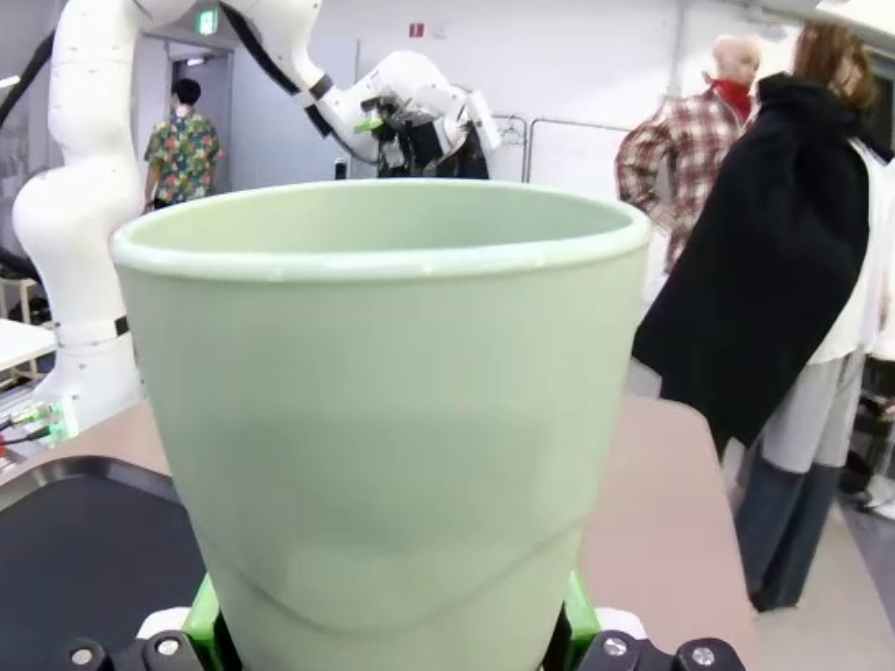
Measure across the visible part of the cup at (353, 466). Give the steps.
Real size ≈ 6.2 cm
Endpoints: (173, 472), (602, 459)
Apparent size = sqrt((602 - 173)^2 + (472 - 459)^2) = 429 px
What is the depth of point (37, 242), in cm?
61.7
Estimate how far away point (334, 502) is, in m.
0.069
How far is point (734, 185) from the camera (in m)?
1.146
